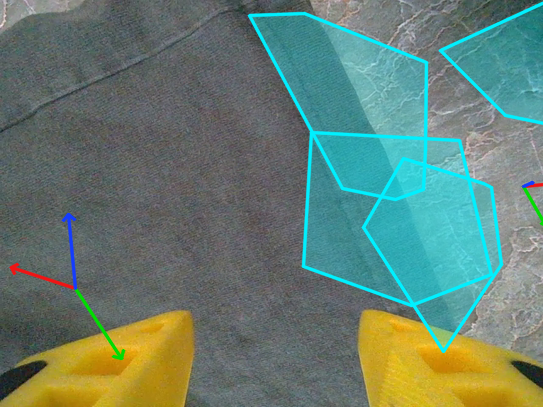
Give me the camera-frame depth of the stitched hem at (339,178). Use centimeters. ~13 cm
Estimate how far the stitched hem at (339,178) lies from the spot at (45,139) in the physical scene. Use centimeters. ~11 cm
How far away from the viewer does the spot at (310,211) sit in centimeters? ~13 cm
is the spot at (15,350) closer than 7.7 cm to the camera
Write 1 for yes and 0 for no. 0
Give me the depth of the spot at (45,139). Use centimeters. ~13 cm
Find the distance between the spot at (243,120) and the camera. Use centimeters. ~12 cm
